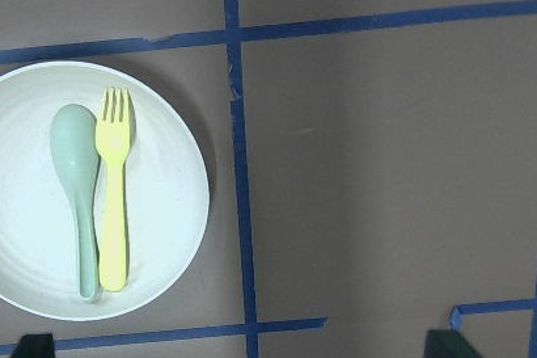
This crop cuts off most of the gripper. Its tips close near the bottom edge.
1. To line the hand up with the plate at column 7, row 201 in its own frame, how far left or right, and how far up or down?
It's 161 mm to the left and 28 mm down.
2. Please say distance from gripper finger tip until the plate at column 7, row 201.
Close to 348 mm.
